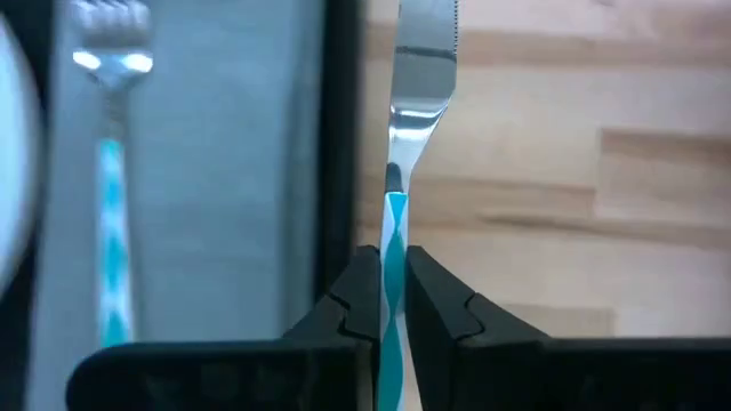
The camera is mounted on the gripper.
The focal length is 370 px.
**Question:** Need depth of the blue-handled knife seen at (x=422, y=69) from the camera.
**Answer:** 110 mm

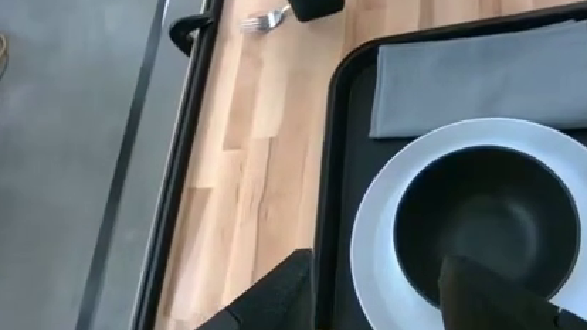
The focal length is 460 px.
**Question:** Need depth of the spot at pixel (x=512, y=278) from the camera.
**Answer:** 414 mm

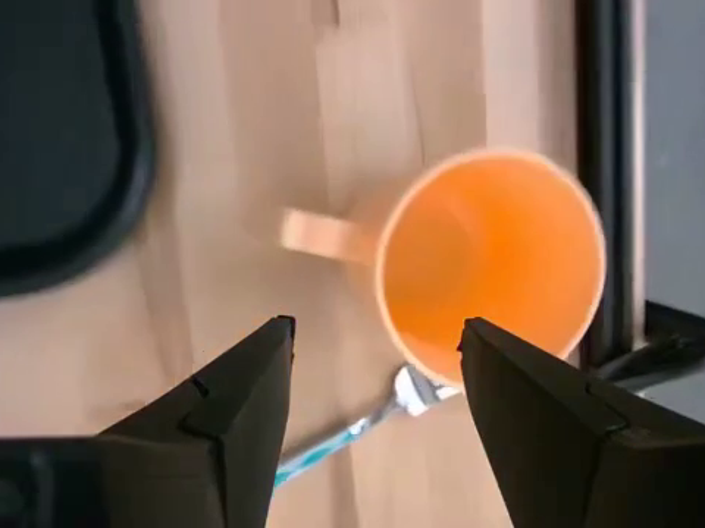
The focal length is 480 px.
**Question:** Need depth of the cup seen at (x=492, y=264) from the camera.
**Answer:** 243 mm

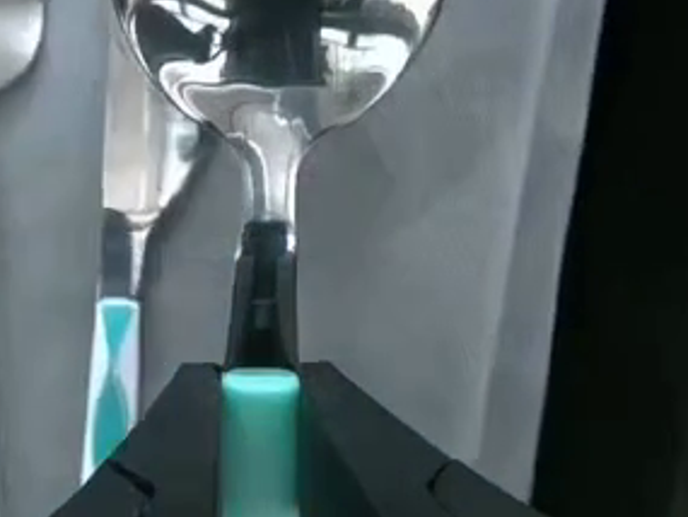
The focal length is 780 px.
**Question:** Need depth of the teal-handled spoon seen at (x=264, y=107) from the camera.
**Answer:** 103 mm

